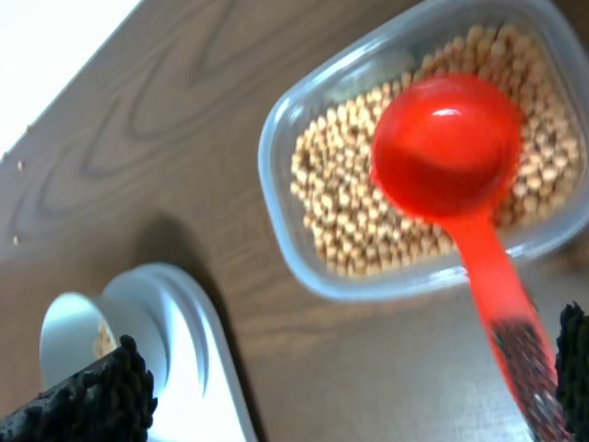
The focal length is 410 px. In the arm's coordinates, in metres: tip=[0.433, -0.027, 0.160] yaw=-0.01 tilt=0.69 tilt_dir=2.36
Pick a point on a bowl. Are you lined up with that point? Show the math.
Bowl: pixel (391, 49)
Where the gripper would land, going straight down: (486, 287)
Gap right in the image ≈ -0.028 m
Gap up in the image ≈ 0.119 m
Image right, in the arm's axes = (cos(yaw), sin(yaw)) = (cos(-0.01), sin(-0.01)) = (1.000, -0.010)
Image up, in the arm's axes = (-sin(yaw), cos(yaw)) = (0.010, 1.000)
Move = gap right · image right + gap up · image up = -0.028 · (1.000, -0.010) + 0.119 · (0.010, 1.000) = (-0.027, 0.119) m
Goal = tip + move = (0.433, -0.027) + (-0.027, 0.119) = (0.406, 0.092) m
Length of the move = √((-0.027)² + 0.119²) = 0.122 m
Lined up (within 0.02 m)? 0.122 ≥ 0.02, so no
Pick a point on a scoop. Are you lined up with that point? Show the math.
Scoop: pixel (445, 150)
Where the gripper would land, going straight down: (486, 287)
Gap right in the image ≈ -0.004 m
Gap up in the image ≈ 0.068 m
Image right, in the arm's axes = (cos(yaw), sin(yaw)) = (cos(-0.01), sin(-0.01)) = (1.000, -0.010)
Image up, in the arm's axes = (-sin(yaw), cos(yaw)) = (0.010, 1.000)
Move = gap right · image right + gap up · image up = -0.004 · (1.000, -0.010) + 0.068 · (0.010, 1.000) = (-0.003, 0.068) m
Goal = tip + move = (0.433, -0.027) + (-0.003, 0.068) = (0.430, 0.041) m
Length of the move = √((-0.003)² + 0.068²) = 0.068 m
Lined up (within 0.02 m)? 0.068 ≥ 0.02, so no
